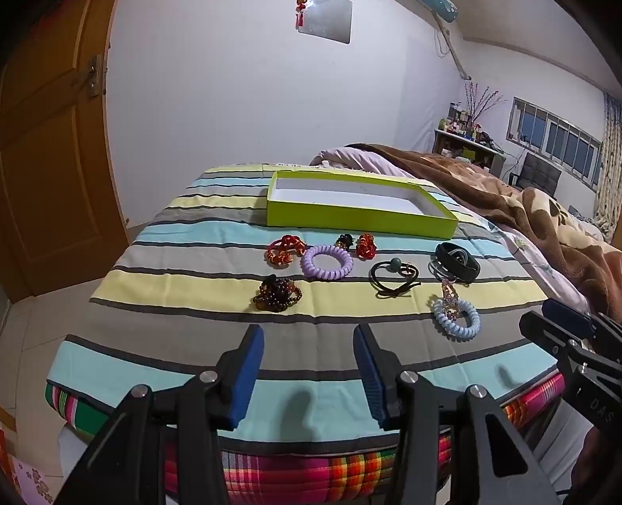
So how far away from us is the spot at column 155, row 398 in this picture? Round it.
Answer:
Around 0.06 metres.
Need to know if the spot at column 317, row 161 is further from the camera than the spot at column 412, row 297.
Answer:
Yes.
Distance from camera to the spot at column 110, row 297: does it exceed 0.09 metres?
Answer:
Yes.
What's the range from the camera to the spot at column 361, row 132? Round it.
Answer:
Around 1.65 metres.
